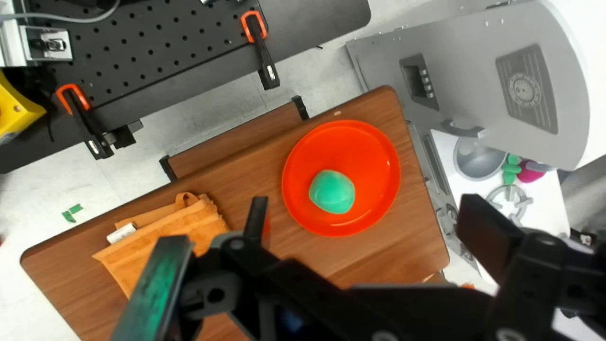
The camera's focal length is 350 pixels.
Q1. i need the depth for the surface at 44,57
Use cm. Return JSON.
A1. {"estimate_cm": 44.2}

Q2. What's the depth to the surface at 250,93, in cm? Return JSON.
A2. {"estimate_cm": 121.6}

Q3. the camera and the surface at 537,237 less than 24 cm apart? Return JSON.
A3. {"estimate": true}

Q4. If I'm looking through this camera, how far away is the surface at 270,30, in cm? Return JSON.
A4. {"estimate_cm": 49.7}

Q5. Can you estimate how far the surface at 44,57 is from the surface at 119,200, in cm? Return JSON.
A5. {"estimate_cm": 88.9}

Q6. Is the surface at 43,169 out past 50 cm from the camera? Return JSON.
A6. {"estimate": true}

